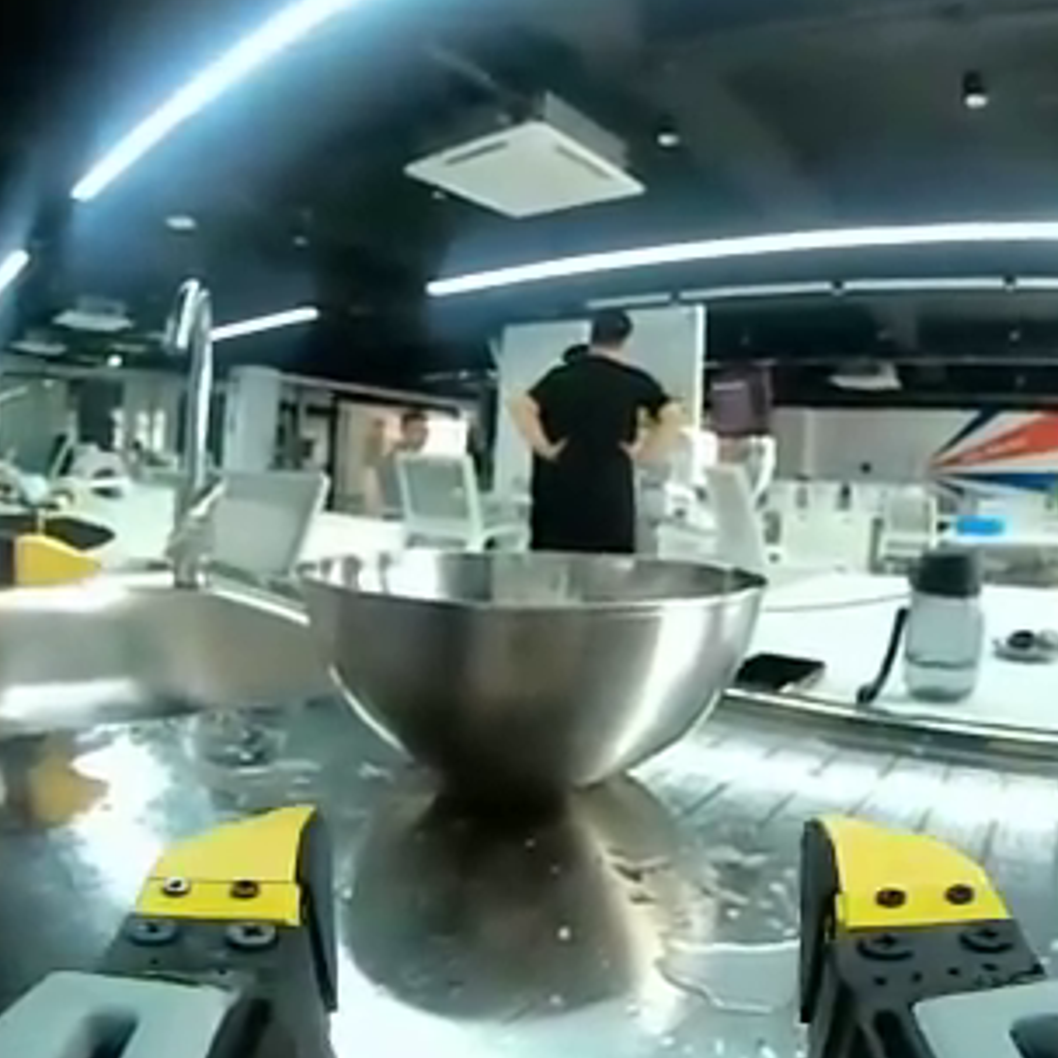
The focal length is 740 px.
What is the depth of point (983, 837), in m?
0.234
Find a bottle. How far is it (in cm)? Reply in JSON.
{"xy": [944, 638], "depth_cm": 56.6}
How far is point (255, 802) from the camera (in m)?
0.257
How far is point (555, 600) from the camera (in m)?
0.372
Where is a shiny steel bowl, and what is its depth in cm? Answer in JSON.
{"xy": [520, 673], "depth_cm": 22.7}
